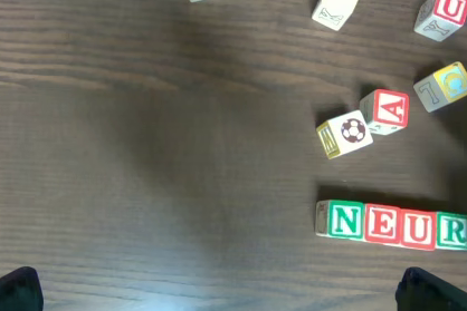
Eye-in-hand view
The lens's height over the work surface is 31.3 cm.
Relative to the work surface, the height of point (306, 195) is 0.0 cm.
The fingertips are 21.4 cm off the work surface.
